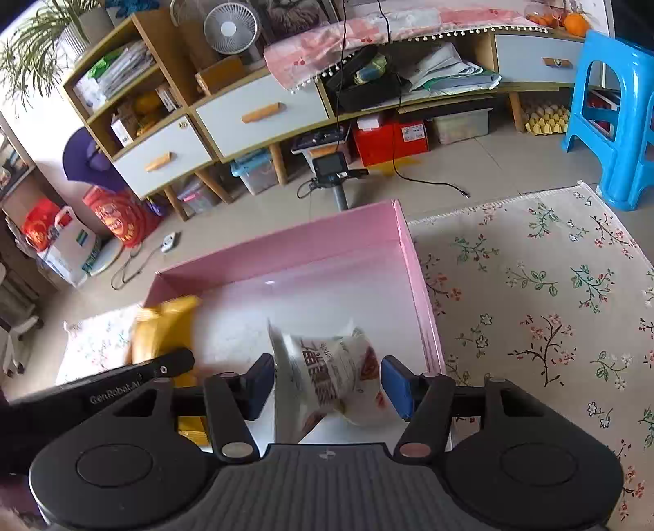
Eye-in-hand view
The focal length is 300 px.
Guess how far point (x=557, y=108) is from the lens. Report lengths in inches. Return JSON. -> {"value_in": 30.8}
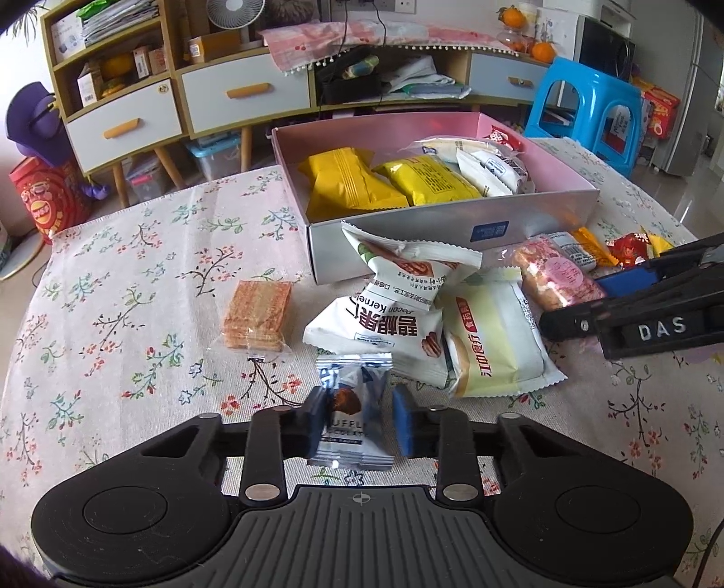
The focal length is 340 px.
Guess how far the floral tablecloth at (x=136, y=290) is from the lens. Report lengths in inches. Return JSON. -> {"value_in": 8.9}
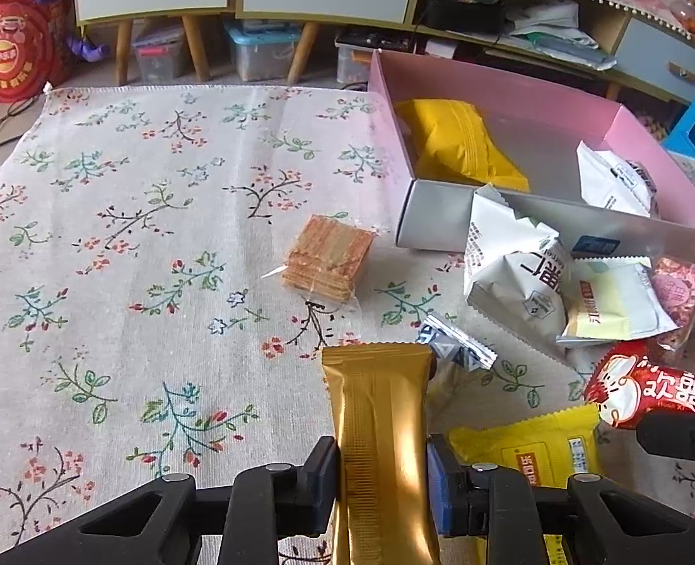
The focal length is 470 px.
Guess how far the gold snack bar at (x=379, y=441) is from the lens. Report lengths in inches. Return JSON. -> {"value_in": 5.5}
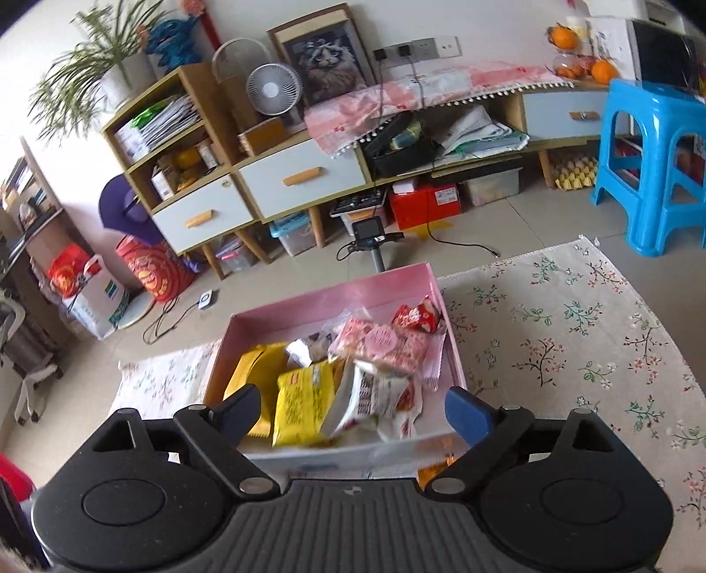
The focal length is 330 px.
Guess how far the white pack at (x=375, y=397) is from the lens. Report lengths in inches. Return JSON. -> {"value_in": 9.9}
